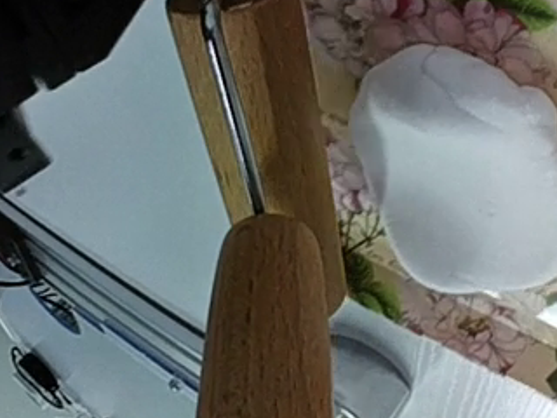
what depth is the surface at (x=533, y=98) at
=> 14.3 centimetres
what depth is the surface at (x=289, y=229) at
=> 12.6 centimetres
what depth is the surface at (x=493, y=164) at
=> 15.3 centimetres
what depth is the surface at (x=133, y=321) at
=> 44.5 centimetres
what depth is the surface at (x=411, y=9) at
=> 15.4 centimetres
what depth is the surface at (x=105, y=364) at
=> 58.9 centimetres
